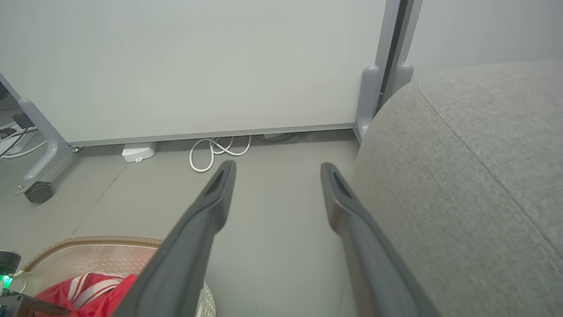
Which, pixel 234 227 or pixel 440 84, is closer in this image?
pixel 440 84

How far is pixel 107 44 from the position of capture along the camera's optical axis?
0.475 meters

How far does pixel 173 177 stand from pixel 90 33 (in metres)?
0.395

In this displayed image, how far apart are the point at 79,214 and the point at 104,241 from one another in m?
0.353

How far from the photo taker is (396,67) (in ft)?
1.657

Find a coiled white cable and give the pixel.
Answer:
(215, 152)

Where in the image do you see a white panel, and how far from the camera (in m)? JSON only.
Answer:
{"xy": [198, 66], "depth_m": 0.509}

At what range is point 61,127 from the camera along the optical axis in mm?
636

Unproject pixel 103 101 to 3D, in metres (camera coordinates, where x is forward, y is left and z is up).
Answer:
(0.574, 0.484, 0.155)

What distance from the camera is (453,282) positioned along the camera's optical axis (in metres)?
0.130

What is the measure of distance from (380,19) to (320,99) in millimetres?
215

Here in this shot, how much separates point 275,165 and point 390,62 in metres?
0.396

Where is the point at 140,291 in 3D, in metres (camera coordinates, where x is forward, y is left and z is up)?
(0.052, 0.035, -0.034)

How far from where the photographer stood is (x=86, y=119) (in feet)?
2.022

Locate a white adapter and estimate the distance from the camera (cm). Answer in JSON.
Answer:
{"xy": [138, 152], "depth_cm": 68.6}

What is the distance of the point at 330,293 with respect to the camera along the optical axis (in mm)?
381

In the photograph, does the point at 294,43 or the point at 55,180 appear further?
the point at 55,180

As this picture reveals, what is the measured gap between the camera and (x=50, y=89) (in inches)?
21.61

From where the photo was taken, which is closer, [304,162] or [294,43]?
[294,43]

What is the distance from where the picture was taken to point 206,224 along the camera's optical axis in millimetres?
73
